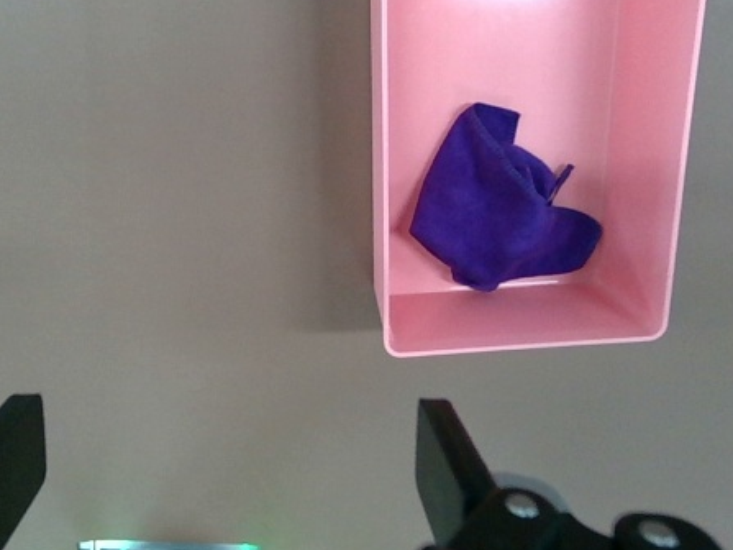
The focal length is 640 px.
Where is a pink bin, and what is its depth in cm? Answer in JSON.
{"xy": [576, 35], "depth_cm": 56.8}
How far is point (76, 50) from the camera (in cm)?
55.5
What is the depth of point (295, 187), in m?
0.595
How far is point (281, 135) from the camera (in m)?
0.582
